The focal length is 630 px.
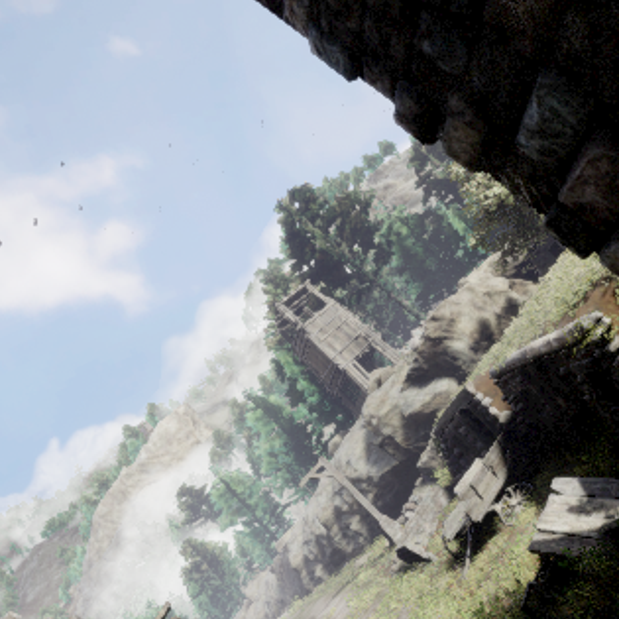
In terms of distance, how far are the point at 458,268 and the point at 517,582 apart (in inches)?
1537

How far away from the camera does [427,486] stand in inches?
1166

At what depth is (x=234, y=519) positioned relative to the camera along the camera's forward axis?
66.0 m

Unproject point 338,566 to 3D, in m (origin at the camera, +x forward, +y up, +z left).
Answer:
(39.70, -14.98, -2.05)

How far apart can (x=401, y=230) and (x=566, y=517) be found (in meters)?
42.2

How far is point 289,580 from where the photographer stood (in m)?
51.3

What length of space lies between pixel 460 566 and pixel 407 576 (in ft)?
10.7

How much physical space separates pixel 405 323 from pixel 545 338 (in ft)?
192

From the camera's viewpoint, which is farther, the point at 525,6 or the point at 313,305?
the point at 313,305

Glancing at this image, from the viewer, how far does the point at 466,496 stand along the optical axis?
54.3 feet

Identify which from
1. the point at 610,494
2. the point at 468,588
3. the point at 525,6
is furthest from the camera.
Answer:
the point at 468,588

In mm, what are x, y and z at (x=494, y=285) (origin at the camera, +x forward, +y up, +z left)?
(30557, 1253, -9296)

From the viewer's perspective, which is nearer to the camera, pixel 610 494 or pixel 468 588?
pixel 610 494

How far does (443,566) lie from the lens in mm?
18626

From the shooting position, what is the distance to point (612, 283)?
1025cm

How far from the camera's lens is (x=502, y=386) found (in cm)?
1788

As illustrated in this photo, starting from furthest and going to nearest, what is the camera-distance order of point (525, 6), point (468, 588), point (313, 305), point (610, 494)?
point (313, 305), point (468, 588), point (610, 494), point (525, 6)

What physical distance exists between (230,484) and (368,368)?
3017cm

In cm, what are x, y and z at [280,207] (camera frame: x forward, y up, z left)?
(4811, 803, 204)

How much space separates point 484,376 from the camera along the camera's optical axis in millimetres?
20333

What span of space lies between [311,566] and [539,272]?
26.2m

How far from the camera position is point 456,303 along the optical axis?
29.3m
